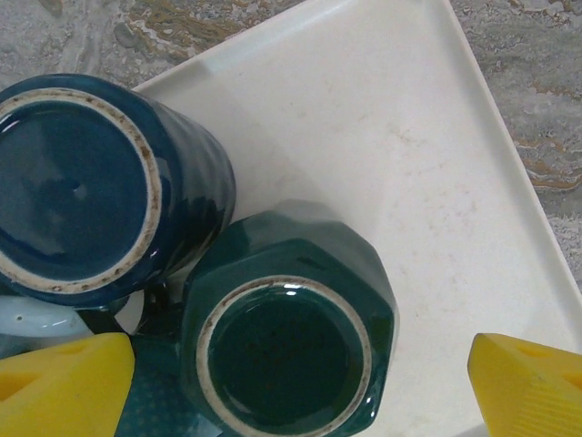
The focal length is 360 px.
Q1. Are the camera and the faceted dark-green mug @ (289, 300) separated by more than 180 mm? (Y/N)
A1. N

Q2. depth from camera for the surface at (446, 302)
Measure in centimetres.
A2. 20.5

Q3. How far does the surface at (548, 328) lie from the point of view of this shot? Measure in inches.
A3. 8.0

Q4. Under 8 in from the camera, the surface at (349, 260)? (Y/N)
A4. Y

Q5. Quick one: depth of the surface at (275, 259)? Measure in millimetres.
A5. 94

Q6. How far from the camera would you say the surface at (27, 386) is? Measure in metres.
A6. 0.065

